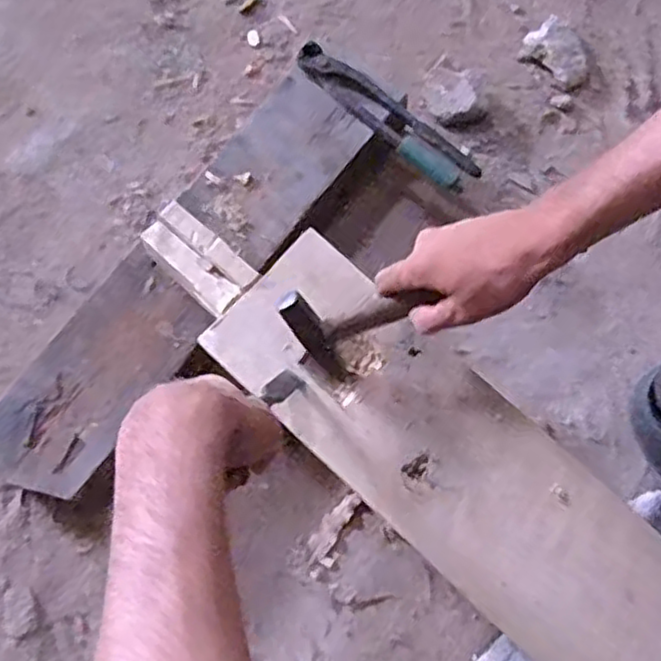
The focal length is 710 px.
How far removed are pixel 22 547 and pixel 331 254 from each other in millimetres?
410

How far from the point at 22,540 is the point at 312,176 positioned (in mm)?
450

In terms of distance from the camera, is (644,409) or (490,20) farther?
(490,20)

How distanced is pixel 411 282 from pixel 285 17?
486 millimetres

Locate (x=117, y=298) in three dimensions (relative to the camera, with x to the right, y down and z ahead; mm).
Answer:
(-202, -30, 679)

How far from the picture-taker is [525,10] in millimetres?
841

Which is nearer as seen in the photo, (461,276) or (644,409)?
(461,276)

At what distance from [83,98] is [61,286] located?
22.9 centimetres

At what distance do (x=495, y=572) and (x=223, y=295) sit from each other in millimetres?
308

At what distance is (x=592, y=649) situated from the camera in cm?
53.1

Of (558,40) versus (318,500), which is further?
(558,40)

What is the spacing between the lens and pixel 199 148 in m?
0.793

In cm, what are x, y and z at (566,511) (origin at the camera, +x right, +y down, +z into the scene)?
(18.4, 14.1, 55.5)

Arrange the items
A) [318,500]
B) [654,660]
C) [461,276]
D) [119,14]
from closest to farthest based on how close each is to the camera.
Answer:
[461,276] → [654,660] → [318,500] → [119,14]

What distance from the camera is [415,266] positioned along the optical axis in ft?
1.629

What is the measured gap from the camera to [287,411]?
0.572m

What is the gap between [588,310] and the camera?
72.9 centimetres

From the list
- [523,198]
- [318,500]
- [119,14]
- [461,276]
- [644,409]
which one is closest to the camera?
[461,276]

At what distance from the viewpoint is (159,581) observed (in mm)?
279

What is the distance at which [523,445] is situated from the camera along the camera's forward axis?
0.567m

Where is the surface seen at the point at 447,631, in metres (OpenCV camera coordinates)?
(0.107, 0.274, 0.653)

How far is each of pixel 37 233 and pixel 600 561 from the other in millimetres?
647

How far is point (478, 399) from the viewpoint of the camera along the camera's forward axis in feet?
1.888
